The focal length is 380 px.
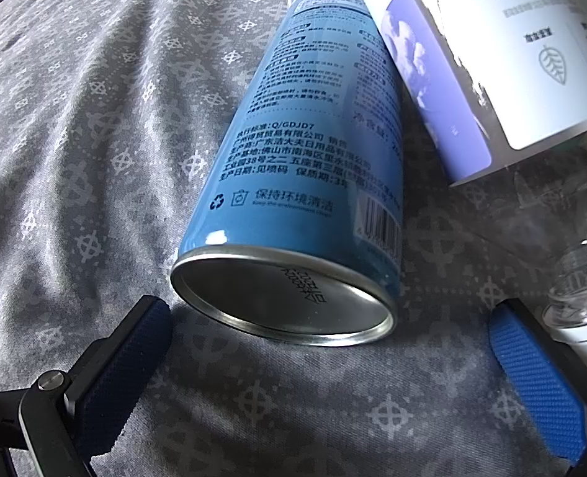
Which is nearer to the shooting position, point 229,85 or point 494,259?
point 494,259

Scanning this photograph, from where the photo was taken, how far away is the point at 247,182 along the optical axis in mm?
69

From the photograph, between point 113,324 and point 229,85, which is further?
point 229,85

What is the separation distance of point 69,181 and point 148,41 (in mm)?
103

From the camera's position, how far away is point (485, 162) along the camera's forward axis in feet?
0.24

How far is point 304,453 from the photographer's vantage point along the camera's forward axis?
8.4cm

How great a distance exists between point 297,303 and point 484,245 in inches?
2.38

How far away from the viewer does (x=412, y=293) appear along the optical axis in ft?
0.34

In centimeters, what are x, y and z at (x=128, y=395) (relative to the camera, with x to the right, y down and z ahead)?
(-4.0, 3.8, 8.1)

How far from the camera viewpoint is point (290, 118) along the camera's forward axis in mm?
75

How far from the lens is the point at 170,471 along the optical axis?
0.08 meters

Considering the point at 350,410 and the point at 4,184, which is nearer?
the point at 350,410

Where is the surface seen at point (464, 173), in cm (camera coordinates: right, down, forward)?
(3.9, -1.4, 8.2)

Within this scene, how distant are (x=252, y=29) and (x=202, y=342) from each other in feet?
0.52

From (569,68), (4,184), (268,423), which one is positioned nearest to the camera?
(569,68)

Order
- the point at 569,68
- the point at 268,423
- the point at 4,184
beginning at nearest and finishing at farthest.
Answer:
the point at 569,68
the point at 268,423
the point at 4,184

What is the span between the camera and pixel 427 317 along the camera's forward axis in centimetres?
9.8

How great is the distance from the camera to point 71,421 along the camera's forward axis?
0.06 meters

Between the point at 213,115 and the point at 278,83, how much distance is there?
0.06 metres

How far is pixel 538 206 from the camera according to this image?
0.11 m

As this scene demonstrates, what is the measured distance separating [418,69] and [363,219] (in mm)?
45

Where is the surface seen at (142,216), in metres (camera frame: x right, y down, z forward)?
(-0.049, -0.006, 0.119)

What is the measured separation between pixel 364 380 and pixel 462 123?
6.6cm
